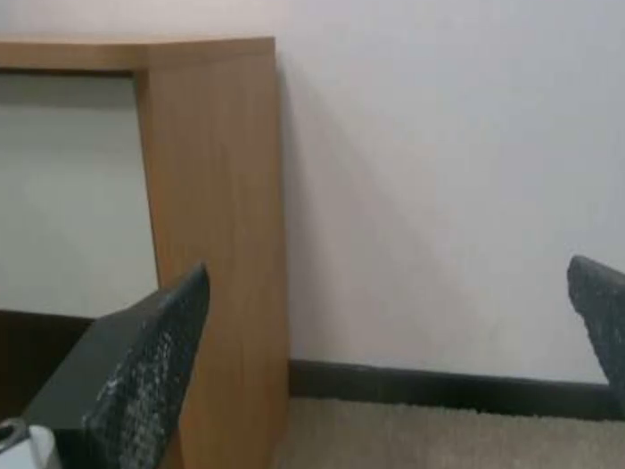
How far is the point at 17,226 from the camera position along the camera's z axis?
0.38 m

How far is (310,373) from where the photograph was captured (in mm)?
734

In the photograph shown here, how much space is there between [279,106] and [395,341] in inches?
13.01

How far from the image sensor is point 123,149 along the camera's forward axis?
33.9 cm

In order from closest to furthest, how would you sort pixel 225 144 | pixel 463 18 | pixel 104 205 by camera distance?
pixel 104 205 → pixel 225 144 → pixel 463 18

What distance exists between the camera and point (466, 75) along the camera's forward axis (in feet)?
1.89

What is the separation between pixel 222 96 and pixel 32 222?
182mm

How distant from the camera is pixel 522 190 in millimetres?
601

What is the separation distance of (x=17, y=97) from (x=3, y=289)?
0.431 ft

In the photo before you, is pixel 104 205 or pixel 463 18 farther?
pixel 463 18

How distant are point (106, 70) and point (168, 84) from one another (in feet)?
0.14

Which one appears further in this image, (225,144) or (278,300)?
(278,300)

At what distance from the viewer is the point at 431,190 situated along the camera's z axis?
623mm

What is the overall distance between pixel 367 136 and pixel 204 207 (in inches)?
11.41

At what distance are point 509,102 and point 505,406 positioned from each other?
0.37m

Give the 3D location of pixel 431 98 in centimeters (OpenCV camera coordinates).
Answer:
(16.6, -14.1, 59.3)

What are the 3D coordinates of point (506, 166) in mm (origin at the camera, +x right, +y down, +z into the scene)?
(277, -73, 597)

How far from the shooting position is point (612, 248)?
23.61 inches

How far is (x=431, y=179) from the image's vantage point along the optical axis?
620 mm

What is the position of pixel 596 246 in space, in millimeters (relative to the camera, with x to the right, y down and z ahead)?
(420, 13, 603)

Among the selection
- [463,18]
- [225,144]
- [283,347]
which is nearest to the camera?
[225,144]

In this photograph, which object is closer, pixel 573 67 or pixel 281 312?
pixel 573 67

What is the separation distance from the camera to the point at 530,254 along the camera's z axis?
623mm
